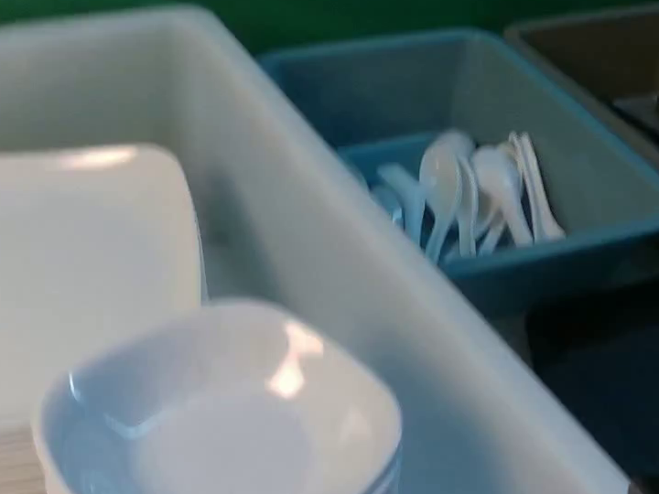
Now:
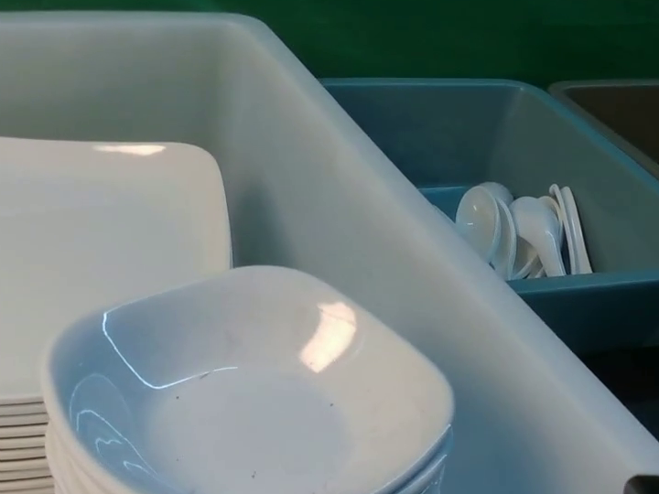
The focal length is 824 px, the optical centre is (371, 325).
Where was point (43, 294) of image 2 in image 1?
[32, 315]
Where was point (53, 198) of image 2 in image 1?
[29, 214]
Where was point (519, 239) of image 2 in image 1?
[480, 193]
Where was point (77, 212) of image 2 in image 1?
[53, 226]
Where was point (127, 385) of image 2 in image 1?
[114, 426]
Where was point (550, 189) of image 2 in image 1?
[509, 137]
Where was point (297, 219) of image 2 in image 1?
[262, 209]
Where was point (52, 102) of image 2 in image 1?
[15, 113]
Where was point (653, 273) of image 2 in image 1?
[602, 231]
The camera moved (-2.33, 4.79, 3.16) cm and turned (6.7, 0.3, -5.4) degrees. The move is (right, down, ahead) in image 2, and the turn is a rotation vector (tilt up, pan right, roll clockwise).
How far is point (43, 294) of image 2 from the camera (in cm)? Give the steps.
In image 1: (32, 315)
Lens distortion: small
Corrected for the turn = (32, 315) rotated by (-6.7, -0.3, 5.4) degrees = (24, 379)
Shift in y = 379 - 294 = 85 px
Pixels from centre = 379 - 325 = 54 px
Depth = (focal length * move down - pixels from centre * move ahead) / shift = (824 * 4.79 - 54 * 3.16) / 85 = (3946.96 - 170.64) / 85 = 3776.32 / 85 = 44.4 cm
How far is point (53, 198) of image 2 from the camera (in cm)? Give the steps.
In image 1: (29, 214)
Lens distortion: small
Corrected for the turn = (29, 214) rotated by (-6.7, -0.3, 5.4) degrees = (35, 279)
Shift in y = 279 - 198 = 81 px
Pixels from centre = 279 - 325 = -46 px
Depth = (focal length * move down - pixels from centre * move ahead) / shift = (824 * 4.79 - (-46) * 3.16) / 81 = (3946.96 - (-145.36)) / 81 = 4092.32 / 81 = 50.5 cm
